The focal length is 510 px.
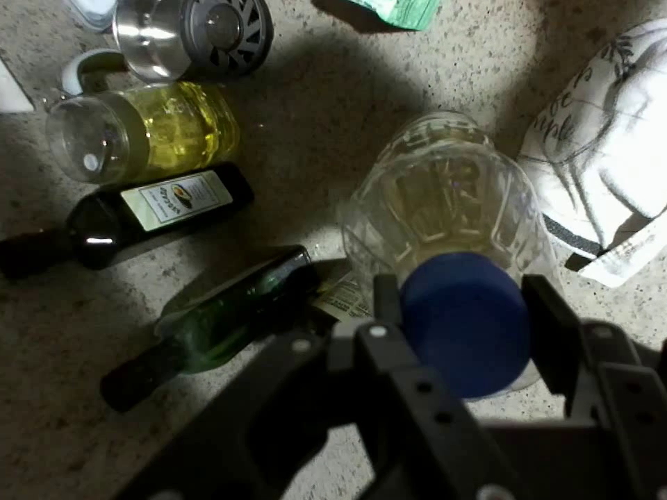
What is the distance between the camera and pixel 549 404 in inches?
20.81

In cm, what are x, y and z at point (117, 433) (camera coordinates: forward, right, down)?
(41.7, -17.2, 14.6)

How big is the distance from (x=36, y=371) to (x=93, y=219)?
0.415ft

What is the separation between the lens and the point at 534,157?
1.502 feet

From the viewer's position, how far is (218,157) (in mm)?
574

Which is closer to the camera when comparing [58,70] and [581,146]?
[581,146]

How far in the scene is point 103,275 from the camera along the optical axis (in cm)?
47.4

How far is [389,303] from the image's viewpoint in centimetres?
14.3

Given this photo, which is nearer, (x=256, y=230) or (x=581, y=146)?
(x=581, y=146)

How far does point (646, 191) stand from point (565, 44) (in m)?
0.147

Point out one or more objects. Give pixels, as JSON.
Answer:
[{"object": "glass jug", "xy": [146, 131]}]

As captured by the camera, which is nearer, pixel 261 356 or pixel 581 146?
pixel 261 356

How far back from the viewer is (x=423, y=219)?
7.49 inches

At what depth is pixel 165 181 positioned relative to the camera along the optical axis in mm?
512

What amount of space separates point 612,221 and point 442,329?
0.339 meters

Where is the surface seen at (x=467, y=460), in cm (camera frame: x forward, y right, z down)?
(7.5, 2.0, 3.1)

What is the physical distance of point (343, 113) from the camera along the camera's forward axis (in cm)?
53.2

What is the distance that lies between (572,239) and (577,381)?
1.157 ft
